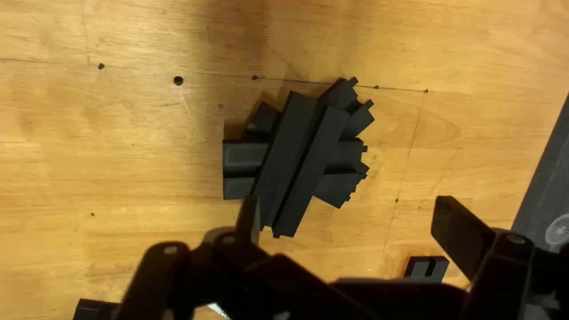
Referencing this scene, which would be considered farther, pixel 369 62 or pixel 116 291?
pixel 116 291

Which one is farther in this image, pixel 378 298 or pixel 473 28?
pixel 473 28

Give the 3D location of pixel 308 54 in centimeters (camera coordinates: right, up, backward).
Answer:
(2.4, 11.4, -34.4)

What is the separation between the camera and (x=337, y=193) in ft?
1.27

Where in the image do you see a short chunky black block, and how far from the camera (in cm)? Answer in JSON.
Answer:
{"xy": [426, 267], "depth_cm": 50.7}

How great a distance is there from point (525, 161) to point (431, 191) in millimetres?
155

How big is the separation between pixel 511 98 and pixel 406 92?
15.6cm

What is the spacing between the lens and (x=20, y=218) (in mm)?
349

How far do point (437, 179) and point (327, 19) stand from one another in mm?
269

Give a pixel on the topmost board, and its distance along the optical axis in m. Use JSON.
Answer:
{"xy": [302, 164], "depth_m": 0.345}

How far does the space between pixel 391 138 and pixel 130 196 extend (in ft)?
1.04

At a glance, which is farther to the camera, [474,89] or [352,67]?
[474,89]

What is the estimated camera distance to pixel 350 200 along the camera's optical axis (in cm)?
43.6

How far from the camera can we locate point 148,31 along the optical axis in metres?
0.30

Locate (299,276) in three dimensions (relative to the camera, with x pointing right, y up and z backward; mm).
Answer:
(4, -31, -89)

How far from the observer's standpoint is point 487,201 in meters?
0.50

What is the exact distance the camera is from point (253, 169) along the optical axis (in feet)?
1.15

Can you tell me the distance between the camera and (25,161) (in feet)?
1.07

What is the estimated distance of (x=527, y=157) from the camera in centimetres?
47.9
